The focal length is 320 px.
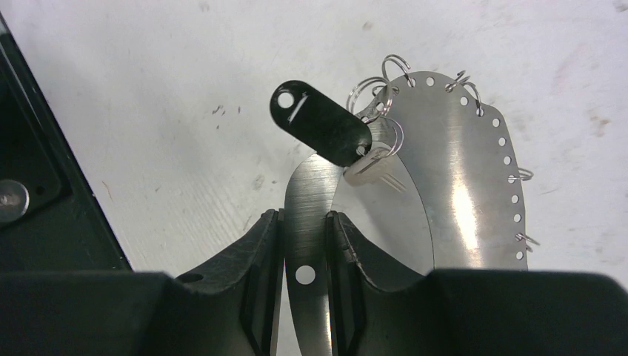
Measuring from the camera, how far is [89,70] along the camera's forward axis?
0.790 ft

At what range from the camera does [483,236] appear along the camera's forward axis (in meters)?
0.152

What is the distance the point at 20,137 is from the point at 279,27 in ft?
0.673

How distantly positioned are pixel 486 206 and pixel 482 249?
21mm

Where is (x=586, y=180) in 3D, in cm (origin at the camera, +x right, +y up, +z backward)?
(20.3, -0.2, -23.4)

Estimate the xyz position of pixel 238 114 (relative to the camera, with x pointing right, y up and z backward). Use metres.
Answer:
(-0.054, 0.046, -0.238)

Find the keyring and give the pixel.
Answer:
(331, 132)

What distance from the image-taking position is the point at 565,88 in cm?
24.1

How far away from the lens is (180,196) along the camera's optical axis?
0.760 ft

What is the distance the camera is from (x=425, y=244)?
0.150 metres

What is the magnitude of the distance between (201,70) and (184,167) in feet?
0.244

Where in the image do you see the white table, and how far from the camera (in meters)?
[148, 148], 0.235 meters

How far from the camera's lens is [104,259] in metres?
0.225

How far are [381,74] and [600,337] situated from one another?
233 mm

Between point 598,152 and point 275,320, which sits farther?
point 598,152

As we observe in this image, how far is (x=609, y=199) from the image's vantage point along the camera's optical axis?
9.17 inches

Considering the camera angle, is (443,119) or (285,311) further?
(285,311)

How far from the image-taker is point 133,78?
24.0 cm
